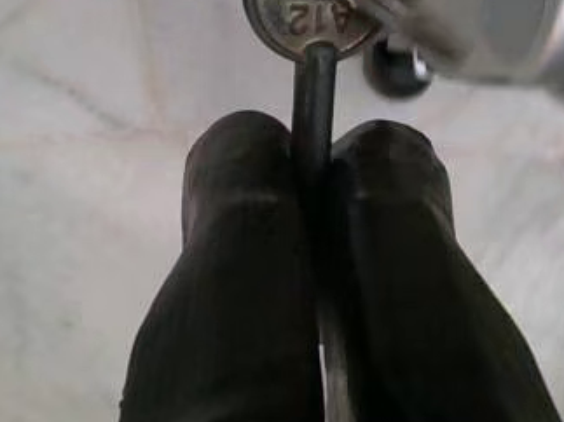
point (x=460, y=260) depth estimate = 73 millimeters
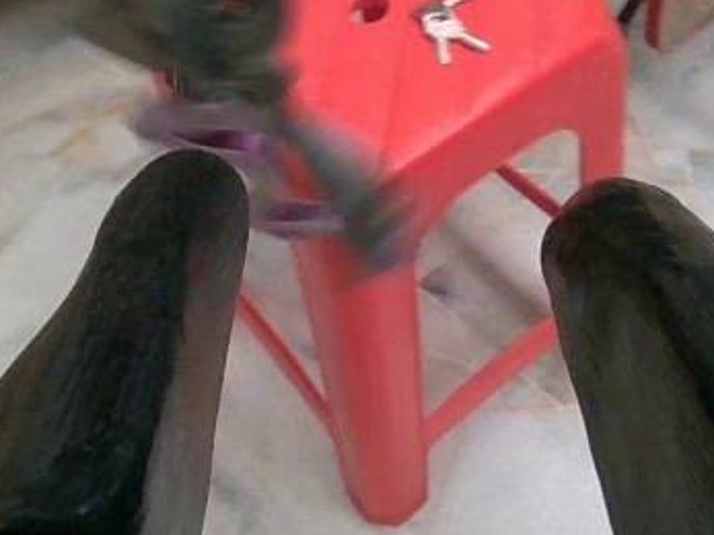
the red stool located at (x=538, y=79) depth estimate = 534 millimeters
